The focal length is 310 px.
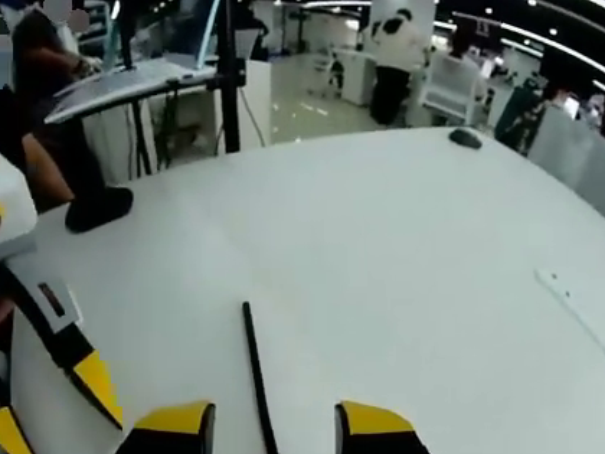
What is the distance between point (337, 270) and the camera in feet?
0.979

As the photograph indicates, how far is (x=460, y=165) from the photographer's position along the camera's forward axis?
1.915 feet

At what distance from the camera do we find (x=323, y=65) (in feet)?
13.399

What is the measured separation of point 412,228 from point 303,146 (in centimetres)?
26.9

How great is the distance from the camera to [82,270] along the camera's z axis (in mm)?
262

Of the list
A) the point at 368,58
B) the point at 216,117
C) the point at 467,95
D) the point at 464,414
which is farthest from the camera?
the point at 368,58

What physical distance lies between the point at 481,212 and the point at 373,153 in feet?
0.748

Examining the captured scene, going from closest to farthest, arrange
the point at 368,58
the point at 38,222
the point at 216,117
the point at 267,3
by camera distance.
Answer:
1. the point at 38,222
2. the point at 216,117
3. the point at 368,58
4. the point at 267,3

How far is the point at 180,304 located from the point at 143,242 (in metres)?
0.107

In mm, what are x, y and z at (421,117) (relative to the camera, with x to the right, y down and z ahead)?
(1304, -1193, 2985)

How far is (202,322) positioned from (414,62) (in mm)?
3383

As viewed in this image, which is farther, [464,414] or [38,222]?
[38,222]

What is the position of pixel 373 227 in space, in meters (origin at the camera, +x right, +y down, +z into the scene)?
(0.087, -0.001, 0.365)

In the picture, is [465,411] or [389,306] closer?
[465,411]

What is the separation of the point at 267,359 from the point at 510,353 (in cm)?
23.3

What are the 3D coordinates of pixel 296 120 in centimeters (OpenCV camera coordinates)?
(-4.7, -116.1, 318.2)

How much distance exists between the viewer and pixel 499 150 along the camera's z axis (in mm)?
755

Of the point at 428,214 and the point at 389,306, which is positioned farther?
the point at 428,214

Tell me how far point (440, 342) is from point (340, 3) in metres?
6.169

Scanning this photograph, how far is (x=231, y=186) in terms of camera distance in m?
0.414

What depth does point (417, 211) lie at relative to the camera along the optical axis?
40.7 cm

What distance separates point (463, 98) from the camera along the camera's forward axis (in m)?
2.234

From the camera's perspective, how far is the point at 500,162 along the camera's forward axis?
0.667 metres
